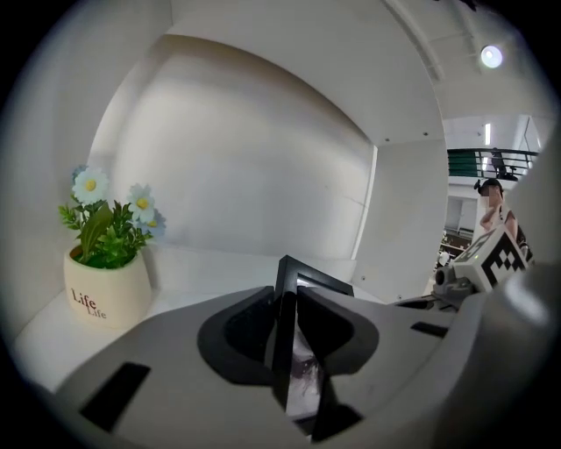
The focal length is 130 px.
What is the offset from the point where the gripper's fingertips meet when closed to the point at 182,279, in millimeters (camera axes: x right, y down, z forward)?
(-172, 38, 68)

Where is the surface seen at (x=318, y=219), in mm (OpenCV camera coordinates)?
(97, -12, 348)

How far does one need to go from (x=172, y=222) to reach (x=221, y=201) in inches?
4.15

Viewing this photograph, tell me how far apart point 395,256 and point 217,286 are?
450mm

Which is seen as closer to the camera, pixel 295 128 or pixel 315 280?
pixel 315 280

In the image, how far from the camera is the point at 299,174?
1.006 feet

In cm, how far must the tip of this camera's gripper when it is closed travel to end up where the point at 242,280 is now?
15.2

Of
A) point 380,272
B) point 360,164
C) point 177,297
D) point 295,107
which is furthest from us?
point 360,164

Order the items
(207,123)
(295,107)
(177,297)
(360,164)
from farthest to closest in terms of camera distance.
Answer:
(360,164)
(295,107)
(207,123)
(177,297)

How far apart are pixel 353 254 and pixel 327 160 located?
323 millimetres

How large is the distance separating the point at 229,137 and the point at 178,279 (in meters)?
0.28

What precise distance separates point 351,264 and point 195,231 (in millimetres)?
452

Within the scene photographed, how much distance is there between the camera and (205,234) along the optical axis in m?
0.24

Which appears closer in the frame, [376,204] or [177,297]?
[177,297]

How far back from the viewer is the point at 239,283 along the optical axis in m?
0.23

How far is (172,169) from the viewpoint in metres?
0.20

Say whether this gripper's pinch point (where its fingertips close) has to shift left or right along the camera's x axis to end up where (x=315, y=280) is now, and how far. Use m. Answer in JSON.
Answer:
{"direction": "right", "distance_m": 0.023}

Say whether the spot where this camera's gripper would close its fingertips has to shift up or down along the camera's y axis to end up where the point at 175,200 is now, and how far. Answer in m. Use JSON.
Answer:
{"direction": "up", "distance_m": 0.098}

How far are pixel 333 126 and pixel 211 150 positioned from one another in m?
0.34

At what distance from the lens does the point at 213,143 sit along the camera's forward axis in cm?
22.2

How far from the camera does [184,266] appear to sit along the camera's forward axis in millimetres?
179

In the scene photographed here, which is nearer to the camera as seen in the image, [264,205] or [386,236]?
[264,205]

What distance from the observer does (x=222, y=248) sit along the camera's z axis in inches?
10.09

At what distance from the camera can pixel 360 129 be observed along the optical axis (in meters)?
0.34

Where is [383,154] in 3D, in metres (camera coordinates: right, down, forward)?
(0.352, -0.242, 0.364)

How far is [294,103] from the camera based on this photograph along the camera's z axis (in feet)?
0.89

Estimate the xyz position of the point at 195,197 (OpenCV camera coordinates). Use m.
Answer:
(-0.166, -0.050, 0.225)
